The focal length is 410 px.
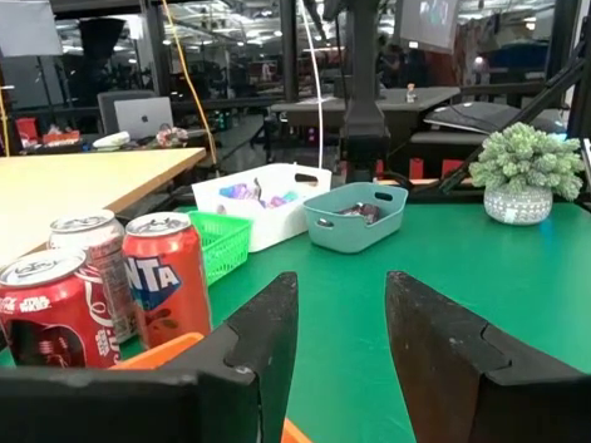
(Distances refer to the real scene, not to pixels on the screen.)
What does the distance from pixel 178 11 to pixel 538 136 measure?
3.292 metres

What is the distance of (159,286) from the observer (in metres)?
0.325

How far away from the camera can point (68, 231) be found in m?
0.339

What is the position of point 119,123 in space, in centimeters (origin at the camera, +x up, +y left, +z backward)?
(53.8, 96.6, -221.8)

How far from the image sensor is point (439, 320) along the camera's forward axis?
0.251 feet

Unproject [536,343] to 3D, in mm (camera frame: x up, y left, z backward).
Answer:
(-108, -213, -358)

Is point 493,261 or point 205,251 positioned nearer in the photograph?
point 205,251

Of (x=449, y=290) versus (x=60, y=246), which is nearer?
(x=60, y=246)

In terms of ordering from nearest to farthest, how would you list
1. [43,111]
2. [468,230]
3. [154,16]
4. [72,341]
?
[72,341]
[468,230]
[154,16]
[43,111]

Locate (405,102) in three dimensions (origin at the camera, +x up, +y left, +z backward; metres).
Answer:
(0.313, -0.290, -1.070)

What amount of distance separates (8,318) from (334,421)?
228 mm

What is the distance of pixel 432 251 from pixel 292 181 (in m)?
0.280

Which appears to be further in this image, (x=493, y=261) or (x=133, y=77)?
(x=133, y=77)

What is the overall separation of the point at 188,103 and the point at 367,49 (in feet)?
8.374

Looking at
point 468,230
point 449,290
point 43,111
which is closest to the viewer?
point 449,290

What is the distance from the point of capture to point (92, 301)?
0.900ft

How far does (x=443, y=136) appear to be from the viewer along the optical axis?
1.024 meters

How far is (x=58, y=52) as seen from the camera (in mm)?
2750

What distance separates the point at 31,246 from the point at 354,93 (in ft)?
1.806

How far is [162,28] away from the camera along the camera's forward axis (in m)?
2.906

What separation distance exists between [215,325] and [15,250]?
0.361 meters

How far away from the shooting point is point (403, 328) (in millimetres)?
91

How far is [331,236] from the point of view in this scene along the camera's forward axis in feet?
1.791
